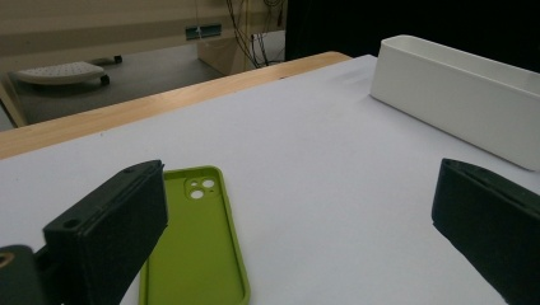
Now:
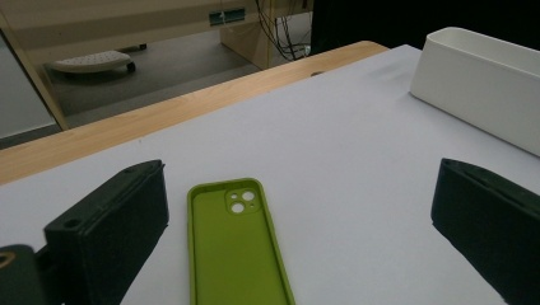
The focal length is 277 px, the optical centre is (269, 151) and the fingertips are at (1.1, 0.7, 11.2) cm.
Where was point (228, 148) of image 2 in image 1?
[191, 140]
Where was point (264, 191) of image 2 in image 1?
[223, 178]
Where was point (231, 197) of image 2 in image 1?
[190, 184]
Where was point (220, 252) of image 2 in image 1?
[176, 235]
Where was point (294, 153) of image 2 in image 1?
[257, 145]
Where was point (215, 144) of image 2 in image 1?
[179, 137]
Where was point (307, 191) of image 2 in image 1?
[267, 179]
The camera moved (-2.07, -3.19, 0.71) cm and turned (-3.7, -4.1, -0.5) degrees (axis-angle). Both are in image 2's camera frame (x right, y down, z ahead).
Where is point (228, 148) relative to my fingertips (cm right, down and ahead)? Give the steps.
In image 1: (191, 140)
Lens distortion: small
With the camera's turn undone = (191, 140) rotated by (3.7, 4.1, 0.5) degrees = (212, 122)
Disparity in y = 122 - 148 = -26 px
Pixels from centre = 122 - 151 = -29 px
Depth = (focal length * move down - pixels from centre * move ahead) / disparity = (277 * (-3.19) - (-29) * 0.71) / (-26) = (-883.63 - (-20.59)) / (-26) = -863.04 / (-26) = 33.2 cm
Right of the camera = (x - centre x) * depth / focal length = (228 - 269) * 33.2 / 277 = -4.9 cm
Down from the camera = (y - centre y) * depth / focal length = (148 - 151) * 33.2 / 277 = -0.4 cm
From the fingertips = (right, down, depth) - fingertips = (-4.9, -0.4, 33.2) - (1.1, 0.7, 11.2) = (-6.0, -1.1, 22.0) cm
Between the fingers? no
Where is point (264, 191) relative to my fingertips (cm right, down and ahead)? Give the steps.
In image 1: (223, 178)
Lens distortion: small
With the camera's turn undone = (223, 178) rotated by (3.7, 4.1, 0.5) degrees = (243, 160)
Disparity in y = 160 - 191 = -31 px
Pixels from centre = 160 - 151 = 9 px
Depth = (focal length * move down - pixels from centre * move ahead) / disparity = (277 * (-3.19) - 9 * 0.71) / (-31) = (-883.63 - 6.39) / (-31) = -890.02 / (-31) = 28.7 cm
Right of the camera = (x - centre x) * depth / focal length = (264 - 269) * 28.7 / 277 = -0.5 cm
Down from the camera = (y - centre y) * depth / focal length = (191 - 151) * 28.7 / 277 = 4.1 cm
From the fingertips = (right, down, depth) - fingertips = (-0.5, 4.1, 28.7) - (1.1, 0.7, 11.2) = (-1.6, 3.4, 17.5) cm
Between the fingers? no
